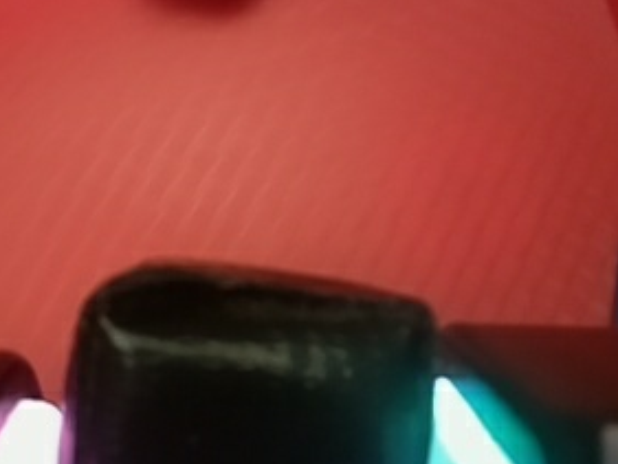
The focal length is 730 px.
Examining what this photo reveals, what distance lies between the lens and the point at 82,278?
0.724 ft

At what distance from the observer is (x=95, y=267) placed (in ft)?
0.727

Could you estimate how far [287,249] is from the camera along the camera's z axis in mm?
232

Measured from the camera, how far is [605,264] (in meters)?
0.249

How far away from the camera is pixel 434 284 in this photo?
0.785 ft

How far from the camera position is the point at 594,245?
0.817 feet

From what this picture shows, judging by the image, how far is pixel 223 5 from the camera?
0.230 metres
